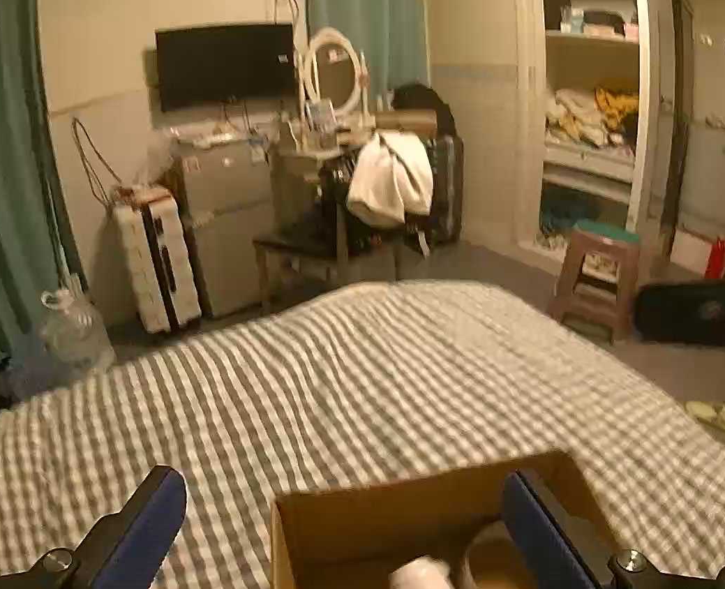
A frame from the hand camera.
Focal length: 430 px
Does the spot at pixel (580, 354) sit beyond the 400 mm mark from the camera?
yes
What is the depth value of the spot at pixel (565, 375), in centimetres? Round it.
about 51 cm
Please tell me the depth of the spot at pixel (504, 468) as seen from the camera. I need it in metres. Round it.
about 0.27 m
